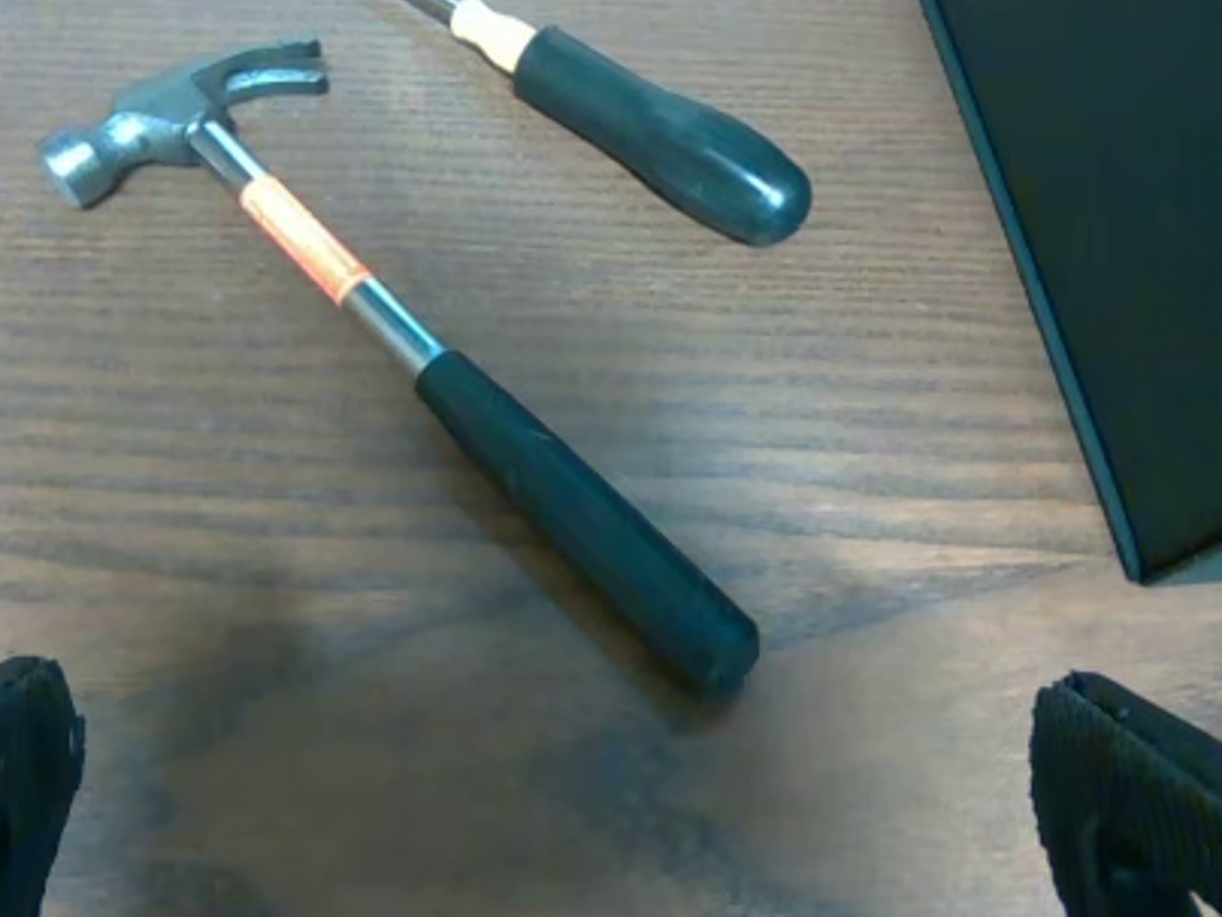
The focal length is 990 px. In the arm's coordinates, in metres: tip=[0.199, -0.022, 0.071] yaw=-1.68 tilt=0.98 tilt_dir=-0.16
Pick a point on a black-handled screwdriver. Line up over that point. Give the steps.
Black-handled screwdriver: pixel (697, 155)
Going straight down, the gripper lands at: (519, 814)
Error right in the image ≈ 0.036 m
Error up in the image ≈ 0.133 m
Image right, in the arm's axes = (cos(yaw), sin(yaw)) = (cos(-1.68), sin(-1.68)) = (-0.109, -0.994)
Image up, in the arm's axes = (-sin(yaw), cos(yaw)) = (0.994, -0.109)
Move = error right × image right + error up × image up = 0.036 × (-0.109, -0.994) + 0.133 × (0.994, -0.109) = (0.128, -0.050) m
Target = tip + move = (0.199, -0.022) + (0.128, -0.050) = (0.327, -0.072) m
Distance to move = √(0.128² + (-0.050)²) = 0.137 m
Lined up before moving (within 0.02 m)? 0.137 ≥ 0.02, so no
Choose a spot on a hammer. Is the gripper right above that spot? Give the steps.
Hammer: pixel (167, 128)
Going straight down, the gripper lands at: (519, 814)
Error right in the image ≈ -0.081 m
Error up in the image ≈ 0.136 m
Image right, in the arm's axes = (cos(yaw), sin(yaw)) = (cos(-1.68), sin(-1.68)) = (-0.109, -0.994)
Image up, in the arm's axes = (-sin(yaw), cos(yaw)) = (0.994, -0.109)
Move = error right × image right + error up × image up = -0.081 × (-0.109, -0.994) + 0.136 × (0.994, -0.109) = (0.144, 0.066) m
Target = tip + move = (0.199, -0.022) + (0.144, 0.066) = (0.343, 0.044) m
Distance to move = √(0.144² + 0.066²) = 0.158 m
Lined up (within 0.02 m)? 0.158 ≥ 0.02, so no
